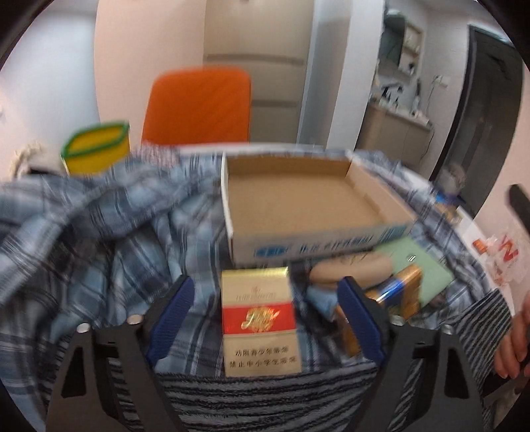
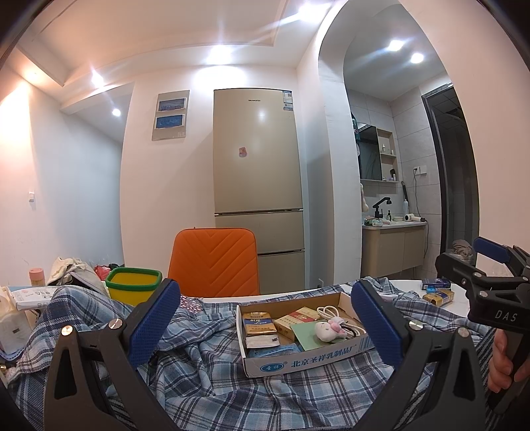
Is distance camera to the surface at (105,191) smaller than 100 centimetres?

no

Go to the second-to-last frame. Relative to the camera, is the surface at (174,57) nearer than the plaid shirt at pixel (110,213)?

no

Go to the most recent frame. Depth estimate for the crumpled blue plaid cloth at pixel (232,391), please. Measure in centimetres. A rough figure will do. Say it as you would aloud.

eighteen centimetres

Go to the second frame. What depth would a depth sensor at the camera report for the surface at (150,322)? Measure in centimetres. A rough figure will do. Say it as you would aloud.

seven centimetres

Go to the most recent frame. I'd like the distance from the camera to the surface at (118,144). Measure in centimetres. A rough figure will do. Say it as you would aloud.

two hundred seventy-two centimetres

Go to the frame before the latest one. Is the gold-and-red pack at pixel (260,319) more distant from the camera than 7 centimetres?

yes

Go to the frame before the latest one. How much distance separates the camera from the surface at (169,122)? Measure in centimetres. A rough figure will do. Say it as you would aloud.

fifty-five centimetres

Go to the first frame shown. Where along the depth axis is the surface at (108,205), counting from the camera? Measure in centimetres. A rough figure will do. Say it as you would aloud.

seventeen centimetres

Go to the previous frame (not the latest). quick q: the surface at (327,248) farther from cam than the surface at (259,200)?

no

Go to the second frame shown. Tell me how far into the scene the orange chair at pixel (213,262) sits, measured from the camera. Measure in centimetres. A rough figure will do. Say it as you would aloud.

seventy-three centimetres

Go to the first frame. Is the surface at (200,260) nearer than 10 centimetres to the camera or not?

no

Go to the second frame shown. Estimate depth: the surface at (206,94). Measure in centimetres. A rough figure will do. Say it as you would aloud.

one hundred fifty-seven centimetres

